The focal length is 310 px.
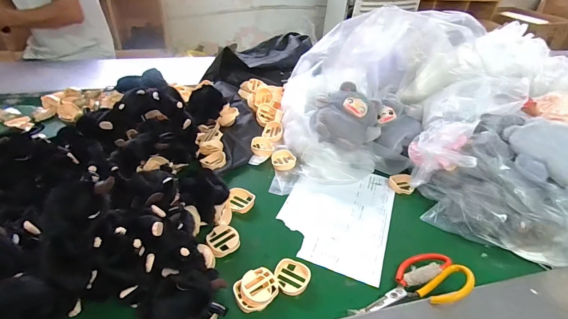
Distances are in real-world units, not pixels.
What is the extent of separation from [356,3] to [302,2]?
2.355 feet

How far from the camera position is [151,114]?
2.471 ft

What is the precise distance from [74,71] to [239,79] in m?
0.774

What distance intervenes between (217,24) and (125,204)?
2.309 meters

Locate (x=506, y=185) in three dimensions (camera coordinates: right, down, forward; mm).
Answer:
(421, 50, 589)

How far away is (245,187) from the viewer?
0.678 meters

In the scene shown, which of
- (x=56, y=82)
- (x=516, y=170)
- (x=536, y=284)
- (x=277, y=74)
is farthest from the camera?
(x=56, y=82)

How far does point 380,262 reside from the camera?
0.550 meters

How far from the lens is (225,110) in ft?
2.665

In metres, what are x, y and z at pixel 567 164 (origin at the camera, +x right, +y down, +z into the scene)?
(0.507, 0.009, 0.555)

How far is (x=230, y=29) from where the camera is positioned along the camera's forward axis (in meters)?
2.580

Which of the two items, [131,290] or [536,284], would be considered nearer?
[131,290]

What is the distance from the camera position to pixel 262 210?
2.052ft

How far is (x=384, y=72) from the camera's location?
869 mm

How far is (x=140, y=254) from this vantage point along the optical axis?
18.20 inches

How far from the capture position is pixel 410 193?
697mm

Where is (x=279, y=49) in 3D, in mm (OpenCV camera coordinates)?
(-16, -401, 1129)

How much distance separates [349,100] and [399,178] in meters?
0.221

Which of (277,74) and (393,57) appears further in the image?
(277,74)

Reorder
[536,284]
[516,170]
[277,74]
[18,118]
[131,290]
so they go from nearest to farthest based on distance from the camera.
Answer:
[131,290] → [536,284] → [516,170] → [18,118] → [277,74]

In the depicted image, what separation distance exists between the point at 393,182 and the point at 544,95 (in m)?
0.477

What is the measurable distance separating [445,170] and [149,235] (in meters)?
0.590

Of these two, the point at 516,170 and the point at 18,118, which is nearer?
the point at 516,170
